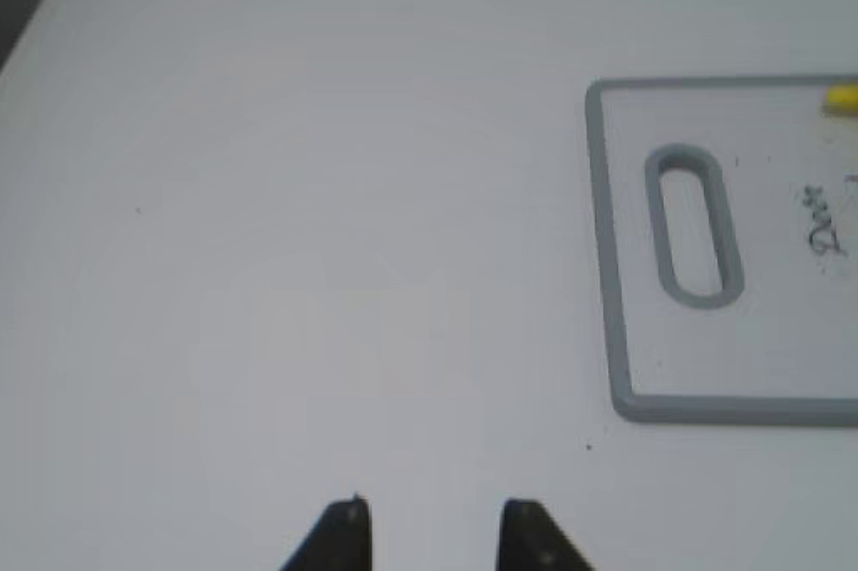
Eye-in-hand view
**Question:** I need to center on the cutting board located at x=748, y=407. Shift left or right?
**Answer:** right

